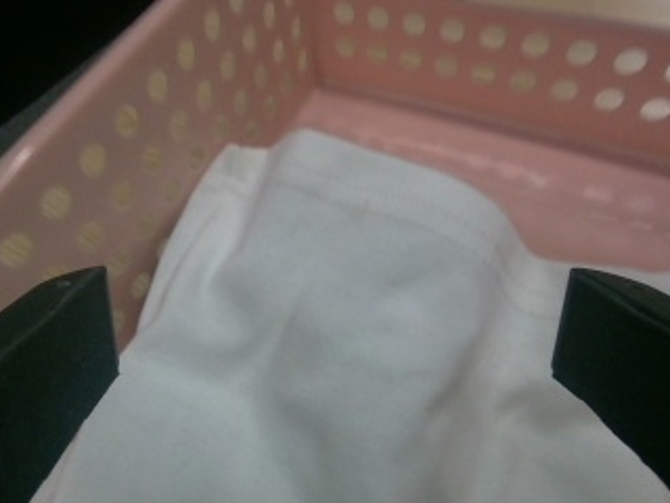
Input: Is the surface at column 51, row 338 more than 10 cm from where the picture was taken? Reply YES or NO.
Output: NO
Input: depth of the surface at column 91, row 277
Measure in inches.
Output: 2.9 in
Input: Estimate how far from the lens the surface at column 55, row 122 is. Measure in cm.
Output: 10.7 cm
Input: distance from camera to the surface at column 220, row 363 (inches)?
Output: 4.9 in
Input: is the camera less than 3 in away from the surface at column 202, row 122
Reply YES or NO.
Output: NO
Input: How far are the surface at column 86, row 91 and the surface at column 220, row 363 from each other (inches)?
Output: 3.2 in
